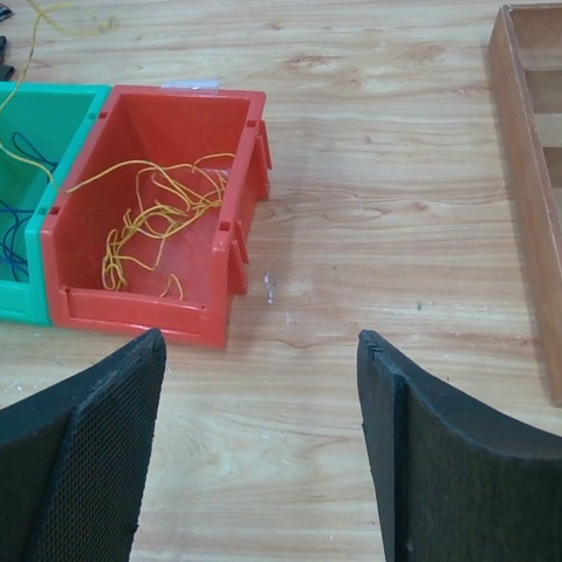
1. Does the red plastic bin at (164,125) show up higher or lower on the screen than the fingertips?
In the picture, the red plastic bin at (164,125) appears higher than the fingertips.
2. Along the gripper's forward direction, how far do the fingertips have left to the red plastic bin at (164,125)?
Still 27 cm.
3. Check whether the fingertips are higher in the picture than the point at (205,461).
Yes.
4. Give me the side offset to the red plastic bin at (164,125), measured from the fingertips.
9 cm to the left, more or less.
